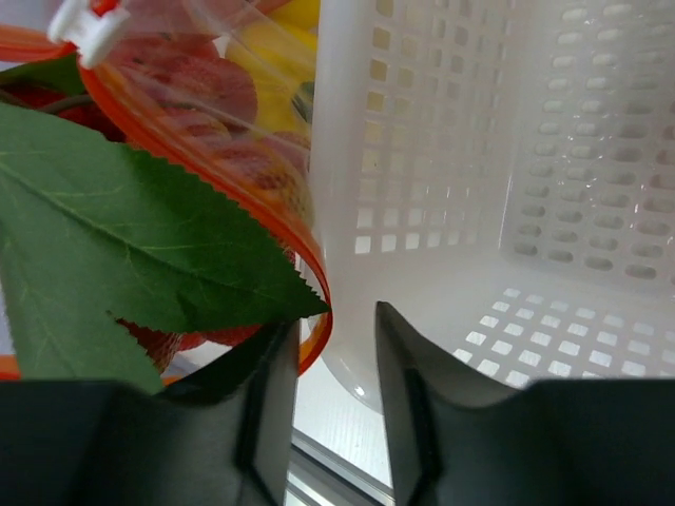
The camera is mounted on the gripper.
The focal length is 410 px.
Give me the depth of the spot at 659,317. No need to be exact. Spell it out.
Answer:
Seventeen centimetres.
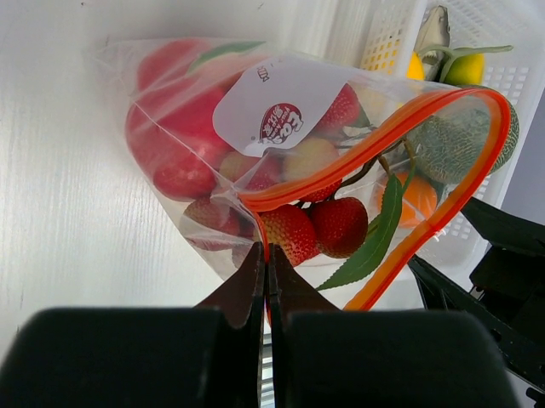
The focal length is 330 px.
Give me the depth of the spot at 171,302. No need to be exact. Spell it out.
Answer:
Thirty-eight centimetres.
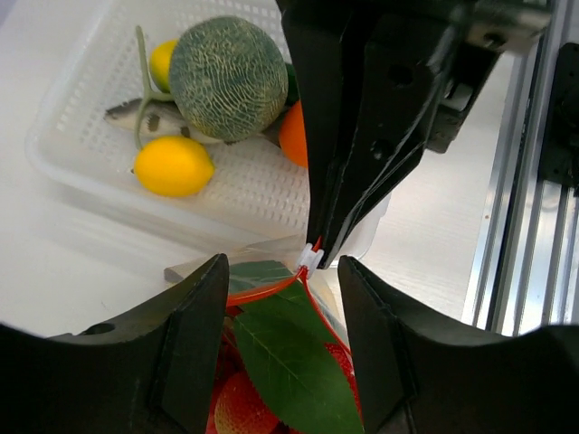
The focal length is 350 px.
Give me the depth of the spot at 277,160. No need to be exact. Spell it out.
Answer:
Forty-three centimetres.
